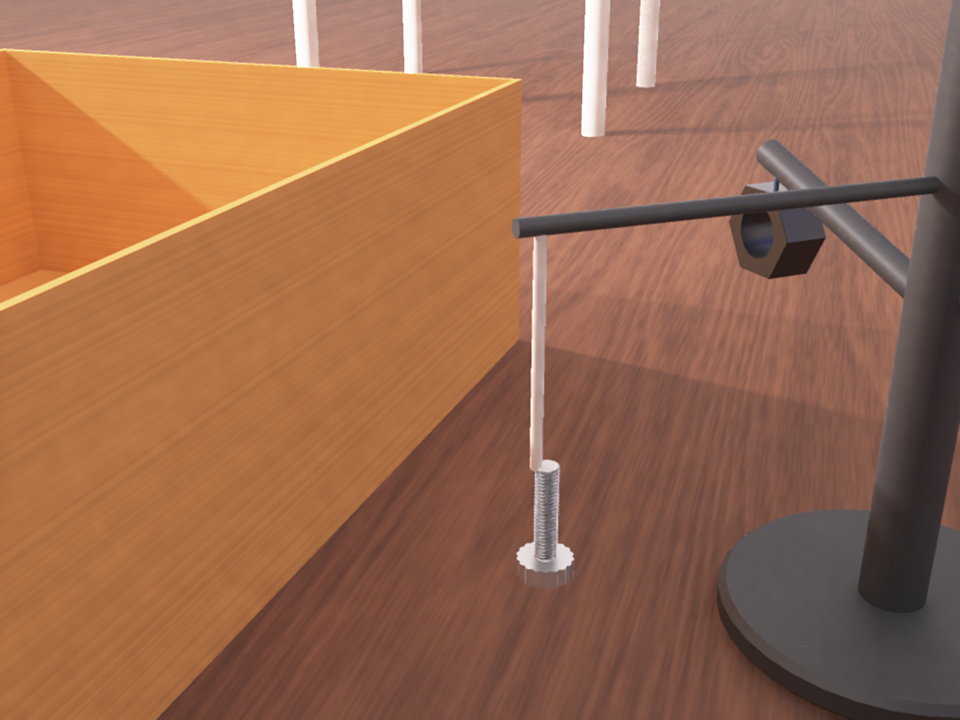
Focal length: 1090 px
From where this photo was taken, how far away is the surface at (262, 336)? I need it in metres.
about 0.424 m
Of the nut near (789, 238) and the surface at (498, 187), which one is farther from the camera?
the surface at (498, 187)
please estimate depth for the bolt near (545, 552)
I need it in metres.
about 0.360 m
How far does the surface at (406, 455) lie from the point of view of this shot? I need it in metres.
about 0.575 m
Depth of the surface at (279, 586) from the viewer? I need it in metres.
about 0.466 m
